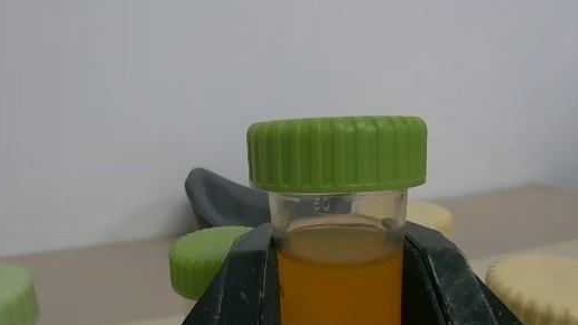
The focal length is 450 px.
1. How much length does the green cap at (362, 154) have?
Roughly 0.031 metres at its longest.
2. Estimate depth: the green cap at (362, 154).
I'd say 0.069 metres.
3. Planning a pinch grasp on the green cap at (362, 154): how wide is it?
0.012 metres
